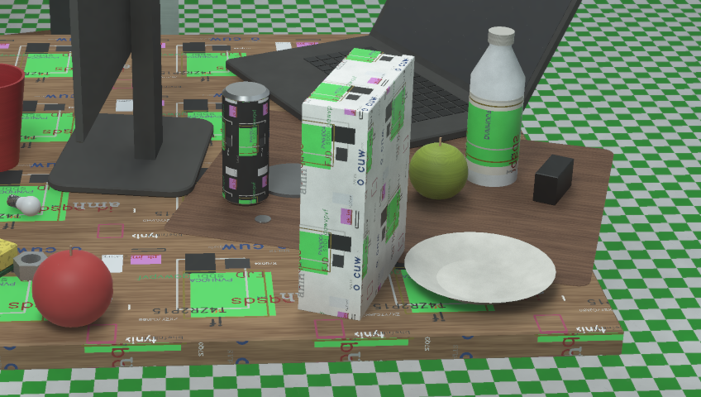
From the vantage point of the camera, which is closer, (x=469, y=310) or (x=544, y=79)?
(x=469, y=310)

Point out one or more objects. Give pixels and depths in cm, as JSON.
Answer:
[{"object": "plate", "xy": [479, 267], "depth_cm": 165.7}, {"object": "box", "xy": [354, 182], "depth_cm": 149.2}]

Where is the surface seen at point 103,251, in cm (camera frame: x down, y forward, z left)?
(5.6, 167.3, 26.3)

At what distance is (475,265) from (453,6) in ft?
1.995

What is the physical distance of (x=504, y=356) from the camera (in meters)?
1.554

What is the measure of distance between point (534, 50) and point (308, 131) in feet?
2.026

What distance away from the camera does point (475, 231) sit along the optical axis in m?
1.742

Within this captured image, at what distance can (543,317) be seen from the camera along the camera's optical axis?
61.97 inches

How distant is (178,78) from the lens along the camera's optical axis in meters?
2.140

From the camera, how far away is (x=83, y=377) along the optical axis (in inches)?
104.75

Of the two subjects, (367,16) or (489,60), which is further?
(367,16)

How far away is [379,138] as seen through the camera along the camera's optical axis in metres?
1.515

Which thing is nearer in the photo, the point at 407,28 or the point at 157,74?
the point at 157,74

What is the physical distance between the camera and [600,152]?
1954 mm

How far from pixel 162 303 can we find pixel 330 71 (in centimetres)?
65.5

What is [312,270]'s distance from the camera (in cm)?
154.6

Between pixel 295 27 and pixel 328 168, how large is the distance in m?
2.860

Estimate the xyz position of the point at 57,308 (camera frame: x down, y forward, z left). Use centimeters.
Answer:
(10.5, 148.9, 27.8)
